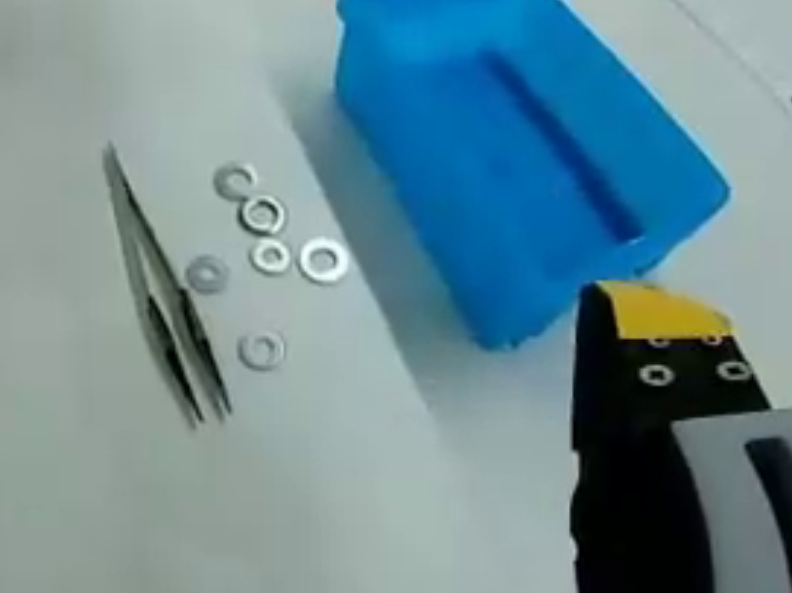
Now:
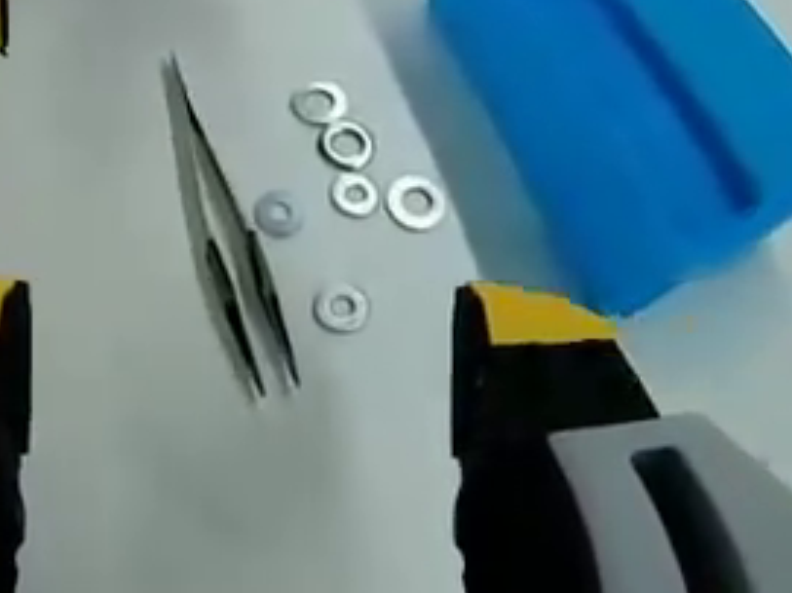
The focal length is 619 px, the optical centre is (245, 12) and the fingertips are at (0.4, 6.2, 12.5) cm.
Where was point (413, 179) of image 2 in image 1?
[320, 241]
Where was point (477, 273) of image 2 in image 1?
[383, 315]
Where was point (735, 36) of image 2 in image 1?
[614, 96]
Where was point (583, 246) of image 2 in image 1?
[472, 288]
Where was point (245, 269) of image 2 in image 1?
[180, 321]
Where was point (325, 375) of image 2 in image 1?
[253, 405]
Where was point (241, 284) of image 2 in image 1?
[178, 333]
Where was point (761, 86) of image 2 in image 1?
[639, 137]
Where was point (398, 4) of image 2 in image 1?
[306, 92]
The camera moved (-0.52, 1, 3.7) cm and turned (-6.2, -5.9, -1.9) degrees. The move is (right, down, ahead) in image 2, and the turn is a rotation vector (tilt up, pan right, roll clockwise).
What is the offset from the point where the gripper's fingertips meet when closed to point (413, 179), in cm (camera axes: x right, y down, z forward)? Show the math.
Match in image 1: (320, 241)
Lens distortion: too large to triangulate
Depth ≈ 19.3 cm
Right of the camera ≈ 5.5 cm
Down from the camera ≈ 5.5 cm
Offset = (right, down, depth) - fingertips = (5.5, 5.5, 19.3) - (0.4, 6.2, 12.5) = (5.1, -0.7, 6.8) cm
Between the fingers? no
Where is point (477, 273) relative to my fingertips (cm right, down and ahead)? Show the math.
Match in image 1: (383, 315)
Lens distortion: too large to triangulate
Depth ≈ 16.9 cm
Right of the camera ≈ 7.1 cm
Down from the camera ≈ 8.1 cm
Offset = (right, down, depth) - fingertips = (7.1, 8.1, 16.9) - (0.4, 6.2, 12.5) = (6.7, 1.9, 4.4) cm
Between the fingers? no
